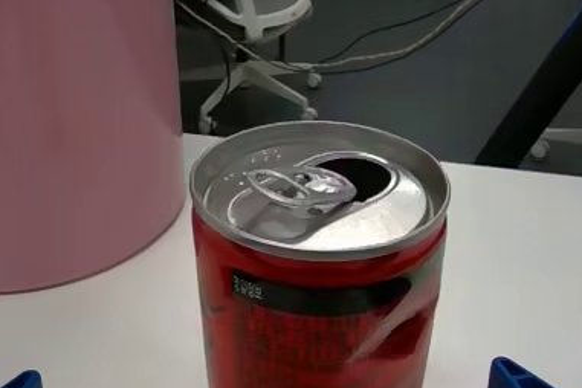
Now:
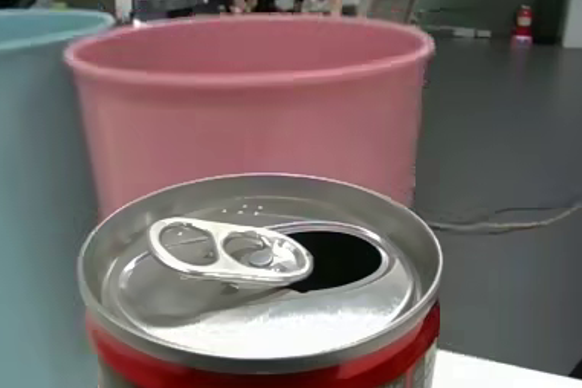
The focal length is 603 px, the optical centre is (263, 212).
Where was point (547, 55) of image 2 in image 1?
out of view
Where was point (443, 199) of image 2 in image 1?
[348, 94]
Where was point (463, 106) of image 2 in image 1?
[370, 4]
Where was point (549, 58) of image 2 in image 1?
out of view
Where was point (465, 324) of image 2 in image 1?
hidden
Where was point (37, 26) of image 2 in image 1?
out of view
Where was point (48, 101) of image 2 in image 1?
out of view
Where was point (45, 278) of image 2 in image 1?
out of view
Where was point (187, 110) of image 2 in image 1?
out of view
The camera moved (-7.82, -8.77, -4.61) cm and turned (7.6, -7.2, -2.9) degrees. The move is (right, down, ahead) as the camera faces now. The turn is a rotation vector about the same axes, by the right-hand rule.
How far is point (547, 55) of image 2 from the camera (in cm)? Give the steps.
In image 1: out of view, so can't triangulate
Estimated depth ≈ 551.8 cm
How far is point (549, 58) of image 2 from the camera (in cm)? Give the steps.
In image 1: out of view, so can't triangulate
Estimated depth ≈ 537.7 cm
